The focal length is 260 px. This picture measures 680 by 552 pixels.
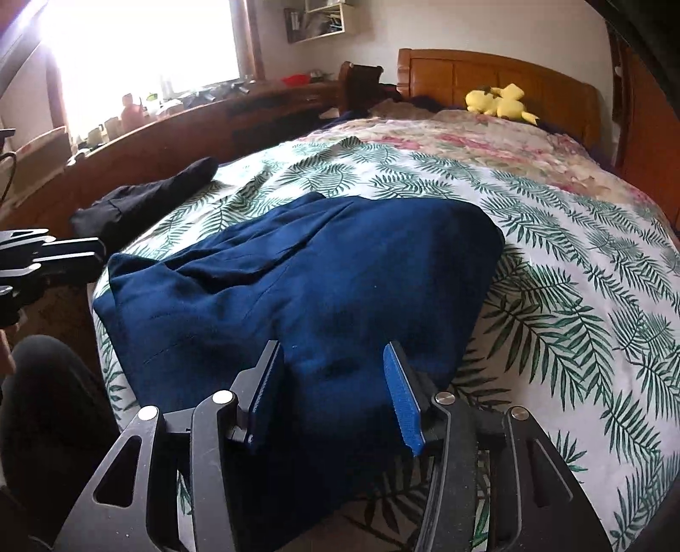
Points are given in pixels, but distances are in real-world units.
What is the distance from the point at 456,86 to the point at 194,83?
1.76 metres

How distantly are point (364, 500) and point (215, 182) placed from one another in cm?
59.1

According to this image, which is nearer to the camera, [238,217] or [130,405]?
[130,405]

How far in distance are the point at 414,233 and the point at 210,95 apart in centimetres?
153.2

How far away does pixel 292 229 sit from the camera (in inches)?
8.92

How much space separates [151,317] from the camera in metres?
0.13

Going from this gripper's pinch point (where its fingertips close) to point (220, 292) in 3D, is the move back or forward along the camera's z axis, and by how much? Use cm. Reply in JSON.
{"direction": "forward", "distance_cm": 3.4}

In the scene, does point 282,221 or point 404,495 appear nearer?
point 404,495

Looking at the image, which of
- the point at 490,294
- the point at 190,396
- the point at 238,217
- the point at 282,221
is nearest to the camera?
the point at 190,396

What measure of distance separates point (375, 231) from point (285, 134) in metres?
1.55

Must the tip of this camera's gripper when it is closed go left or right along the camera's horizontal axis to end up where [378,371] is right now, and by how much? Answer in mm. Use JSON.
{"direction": "right", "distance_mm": 20}

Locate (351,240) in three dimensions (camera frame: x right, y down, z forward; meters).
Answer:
(0.014, -0.030, 0.189)

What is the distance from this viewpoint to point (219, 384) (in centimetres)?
10.7

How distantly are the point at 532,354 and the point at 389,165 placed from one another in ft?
1.61

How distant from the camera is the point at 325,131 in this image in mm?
958

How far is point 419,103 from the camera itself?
132.3 centimetres

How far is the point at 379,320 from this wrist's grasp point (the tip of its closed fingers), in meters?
0.03

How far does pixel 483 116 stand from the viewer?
3.513ft

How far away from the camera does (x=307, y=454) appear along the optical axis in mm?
84

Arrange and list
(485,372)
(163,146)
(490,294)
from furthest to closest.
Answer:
(163,146) → (490,294) → (485,372)

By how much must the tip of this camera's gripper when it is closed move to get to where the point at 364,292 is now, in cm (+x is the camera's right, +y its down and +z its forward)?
(1.7, -3.1, 1.7)

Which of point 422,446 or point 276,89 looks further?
point 276,89

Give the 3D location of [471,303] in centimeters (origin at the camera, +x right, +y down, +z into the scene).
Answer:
(9.1, 1.4, 15.3)

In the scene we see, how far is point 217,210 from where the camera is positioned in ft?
1.22

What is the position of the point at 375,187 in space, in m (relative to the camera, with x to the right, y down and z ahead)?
(0.076, -0.166, 0.432)

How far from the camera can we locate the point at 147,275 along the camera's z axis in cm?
16.2

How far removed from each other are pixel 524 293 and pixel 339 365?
209mm
